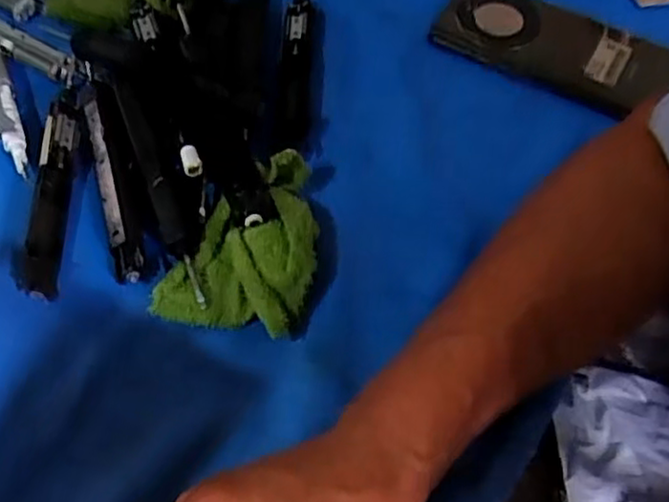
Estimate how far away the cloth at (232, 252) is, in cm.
37.9
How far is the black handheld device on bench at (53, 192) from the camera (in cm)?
40.9
